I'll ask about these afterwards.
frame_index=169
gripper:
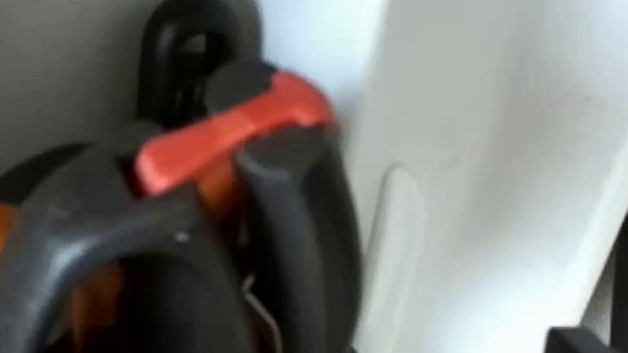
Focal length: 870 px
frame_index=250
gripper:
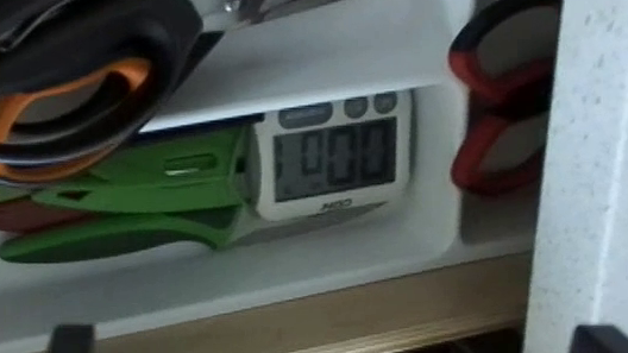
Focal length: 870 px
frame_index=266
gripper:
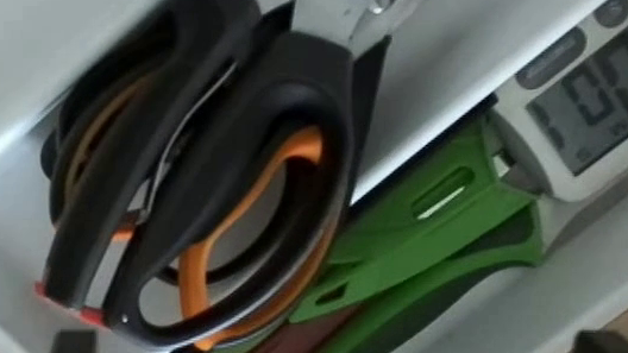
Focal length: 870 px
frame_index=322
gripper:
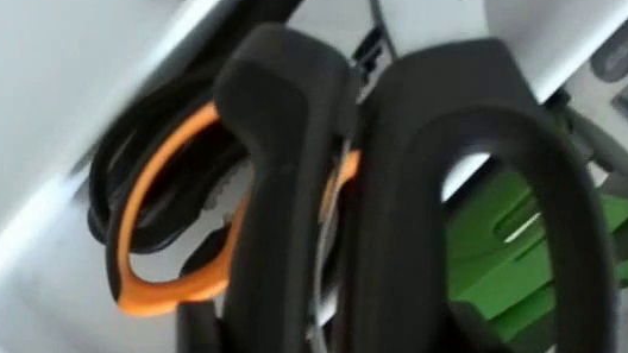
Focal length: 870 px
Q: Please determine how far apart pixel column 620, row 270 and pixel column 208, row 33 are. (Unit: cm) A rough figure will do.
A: 16 cm
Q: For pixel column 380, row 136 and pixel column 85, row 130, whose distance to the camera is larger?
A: pixel column 85, row 130
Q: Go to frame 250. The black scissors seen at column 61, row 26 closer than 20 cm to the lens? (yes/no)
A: no
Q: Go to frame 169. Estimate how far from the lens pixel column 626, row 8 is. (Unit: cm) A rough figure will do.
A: 23 cm
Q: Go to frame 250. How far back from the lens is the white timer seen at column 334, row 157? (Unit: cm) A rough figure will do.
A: 43 cm
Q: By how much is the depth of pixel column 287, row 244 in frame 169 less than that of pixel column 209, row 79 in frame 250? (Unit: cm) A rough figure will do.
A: 25 cm
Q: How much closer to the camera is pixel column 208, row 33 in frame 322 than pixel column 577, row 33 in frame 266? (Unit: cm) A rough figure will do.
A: 5 cm
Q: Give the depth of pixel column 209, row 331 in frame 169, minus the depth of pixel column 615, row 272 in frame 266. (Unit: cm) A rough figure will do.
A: -20 cm
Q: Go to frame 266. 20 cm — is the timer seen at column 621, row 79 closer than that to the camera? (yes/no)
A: no
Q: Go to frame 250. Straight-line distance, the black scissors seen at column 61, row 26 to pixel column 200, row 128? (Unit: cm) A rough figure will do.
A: 11 cm
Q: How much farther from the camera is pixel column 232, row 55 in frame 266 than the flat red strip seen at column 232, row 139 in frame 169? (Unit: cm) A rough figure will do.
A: 13 cm
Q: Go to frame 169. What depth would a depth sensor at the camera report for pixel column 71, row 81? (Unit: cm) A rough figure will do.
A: 17 cm
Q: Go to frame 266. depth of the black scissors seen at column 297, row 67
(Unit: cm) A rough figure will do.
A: 26 cm
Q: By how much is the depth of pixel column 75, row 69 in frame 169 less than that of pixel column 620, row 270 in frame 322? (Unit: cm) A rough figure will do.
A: 14 cm
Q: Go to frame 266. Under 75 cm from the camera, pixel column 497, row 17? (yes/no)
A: yes
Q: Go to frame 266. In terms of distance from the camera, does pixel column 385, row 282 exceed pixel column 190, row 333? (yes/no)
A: yes
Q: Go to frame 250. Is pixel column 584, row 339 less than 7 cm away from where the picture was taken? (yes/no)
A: no
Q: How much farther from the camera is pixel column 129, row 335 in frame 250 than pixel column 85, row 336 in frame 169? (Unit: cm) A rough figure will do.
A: 25 cm
